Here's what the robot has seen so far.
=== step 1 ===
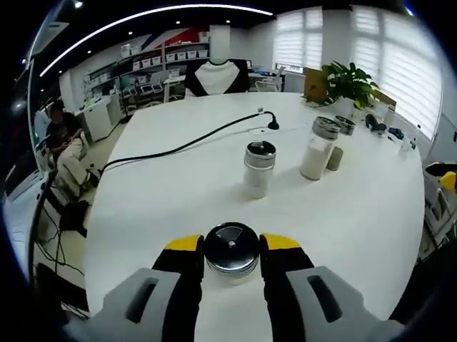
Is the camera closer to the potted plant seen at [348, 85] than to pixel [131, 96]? Yep.
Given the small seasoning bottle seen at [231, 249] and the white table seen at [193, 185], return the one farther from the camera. The white table.
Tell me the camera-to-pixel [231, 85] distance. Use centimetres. 94.2cm.
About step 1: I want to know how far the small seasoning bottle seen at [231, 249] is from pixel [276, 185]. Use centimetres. 19.9cm.
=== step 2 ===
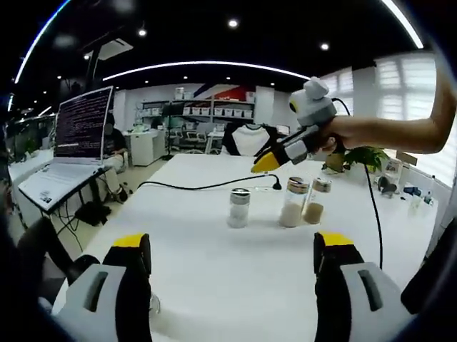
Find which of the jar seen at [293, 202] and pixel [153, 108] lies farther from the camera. Pixel [153, 108].
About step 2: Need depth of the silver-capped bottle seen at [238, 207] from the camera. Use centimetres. 32.4cm.
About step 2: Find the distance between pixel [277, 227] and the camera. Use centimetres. 35.1cm.
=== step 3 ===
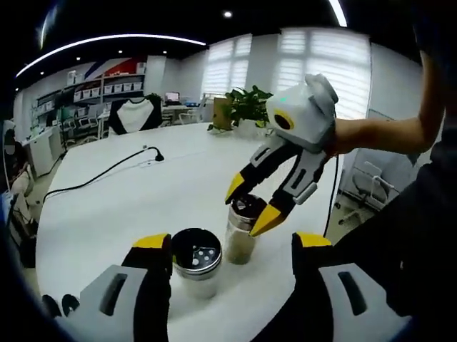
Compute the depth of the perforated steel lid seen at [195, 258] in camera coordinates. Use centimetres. 11.6cm.
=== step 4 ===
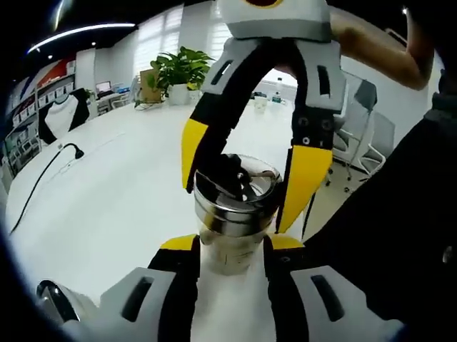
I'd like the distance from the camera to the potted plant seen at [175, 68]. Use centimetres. 63.6cm.
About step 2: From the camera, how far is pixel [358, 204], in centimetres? 45.7cm.
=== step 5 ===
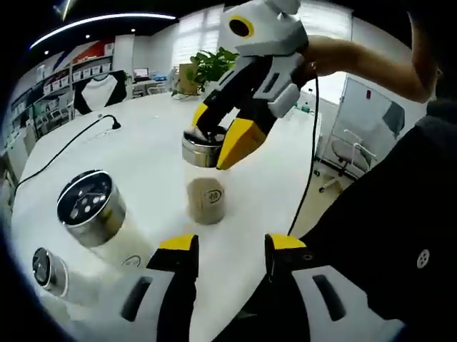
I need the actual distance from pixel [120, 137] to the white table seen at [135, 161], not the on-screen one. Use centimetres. 17.3cm.
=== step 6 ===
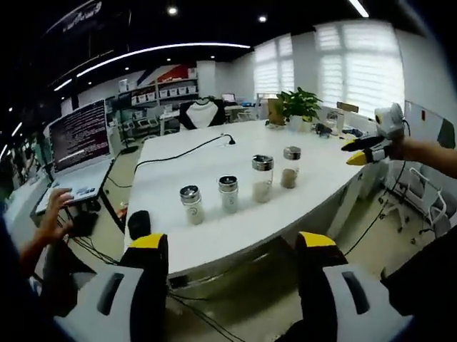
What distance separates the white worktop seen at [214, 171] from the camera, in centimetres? 57.4cm.
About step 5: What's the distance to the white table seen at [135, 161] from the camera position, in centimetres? 28.2cm.
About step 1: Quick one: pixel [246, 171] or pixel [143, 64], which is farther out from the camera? Pixel [143, 64].
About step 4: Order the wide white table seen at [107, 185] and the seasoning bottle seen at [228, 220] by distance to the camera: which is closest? The seasoning bottle.
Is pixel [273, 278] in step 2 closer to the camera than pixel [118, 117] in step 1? Yep.
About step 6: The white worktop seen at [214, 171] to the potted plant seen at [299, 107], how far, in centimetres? 91.4cm.
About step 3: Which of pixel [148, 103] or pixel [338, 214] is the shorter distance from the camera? Pixel [148, 103].
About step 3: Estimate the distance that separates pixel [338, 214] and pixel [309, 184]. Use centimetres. 187.4cm.
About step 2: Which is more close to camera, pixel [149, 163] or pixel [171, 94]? Pixel [149, 163].
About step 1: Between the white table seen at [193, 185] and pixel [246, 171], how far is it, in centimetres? 11.0cm.
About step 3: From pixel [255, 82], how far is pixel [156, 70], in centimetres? 350.4cm.
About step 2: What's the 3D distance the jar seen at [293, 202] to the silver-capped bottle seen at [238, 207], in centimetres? 13.2cm.
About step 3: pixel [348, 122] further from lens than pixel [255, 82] Nope.
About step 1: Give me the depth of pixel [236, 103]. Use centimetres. 70.3cm.
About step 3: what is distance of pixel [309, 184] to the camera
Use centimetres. 14.9cm.
